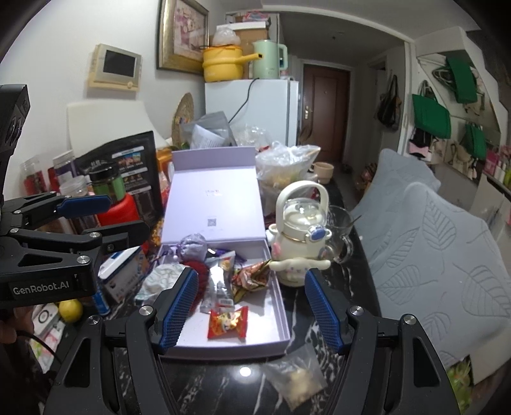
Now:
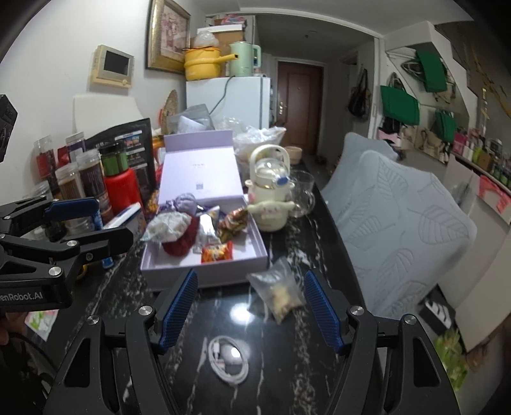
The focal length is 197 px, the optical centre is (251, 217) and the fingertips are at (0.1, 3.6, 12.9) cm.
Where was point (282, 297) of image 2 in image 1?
[300, 382]
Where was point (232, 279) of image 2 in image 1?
[243, 355]
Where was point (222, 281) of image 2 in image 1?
[232, 356]
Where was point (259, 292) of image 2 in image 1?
[274, 385]
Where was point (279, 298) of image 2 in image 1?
[297, 383]
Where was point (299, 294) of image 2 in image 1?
[321, 377]
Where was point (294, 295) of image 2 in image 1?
[315, 381]
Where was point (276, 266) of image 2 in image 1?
[299, 352]
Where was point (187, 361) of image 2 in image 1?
out of view
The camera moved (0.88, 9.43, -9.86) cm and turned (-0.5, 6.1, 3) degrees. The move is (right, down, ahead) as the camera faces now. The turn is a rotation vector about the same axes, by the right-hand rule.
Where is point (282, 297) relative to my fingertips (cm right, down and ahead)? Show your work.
Same point in image 1: (300, 382)
Lens distortion: too large to triangulate
Depth by eye ≈ 28.4 cm
Right of the camera ≈ 4.7 cm
Down from the camera ≈ 12.2 cm
From the fingertips = (right, down, depth) - fingertips = (4.7, 12.2, 28.4) - (0.1, 3.6, 12.9) = (4.6, 8.6, 15.5) cm
Between the fingers? no
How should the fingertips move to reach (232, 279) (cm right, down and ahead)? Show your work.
Same point in image 1: (243, 355)
Lens distortion: too large to triangulate
Depth by eye ≈ 33.7 cm
Right of the camera ≈ -3.4 cm
Down from the camera ≈ 10.9 cm
From the fingertips = (right, down, depth) - fingertips = (-3.4, 10.9, 33.7) - (0.1, 3.6, 12.9) = (-3.5, 7.3, 20.8) cm
Between the fingers? no
